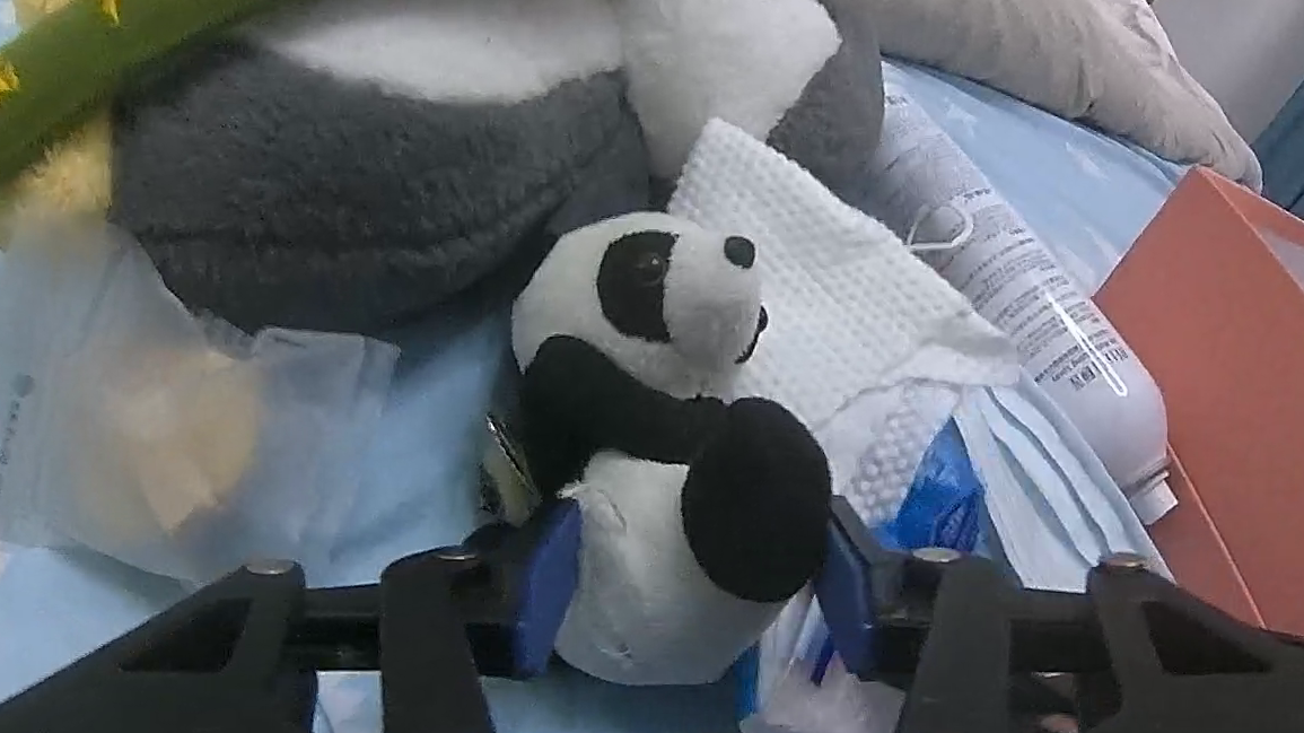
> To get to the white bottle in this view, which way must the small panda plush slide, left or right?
right
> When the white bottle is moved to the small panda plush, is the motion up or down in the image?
down
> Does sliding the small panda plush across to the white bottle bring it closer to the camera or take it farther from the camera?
farther
